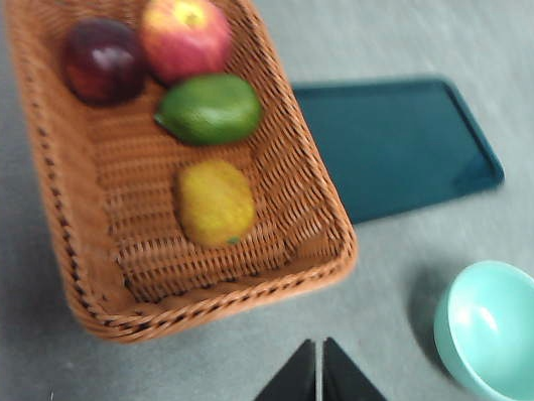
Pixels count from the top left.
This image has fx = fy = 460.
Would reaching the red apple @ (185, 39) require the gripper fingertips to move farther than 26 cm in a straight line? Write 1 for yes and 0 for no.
1
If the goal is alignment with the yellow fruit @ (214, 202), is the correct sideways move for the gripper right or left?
left
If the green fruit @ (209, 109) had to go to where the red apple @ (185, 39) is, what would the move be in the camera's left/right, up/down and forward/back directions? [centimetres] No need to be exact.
left: 2 cm, then up: 6 cm, then forward: 0 cm
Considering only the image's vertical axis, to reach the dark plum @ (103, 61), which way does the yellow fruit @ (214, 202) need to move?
up
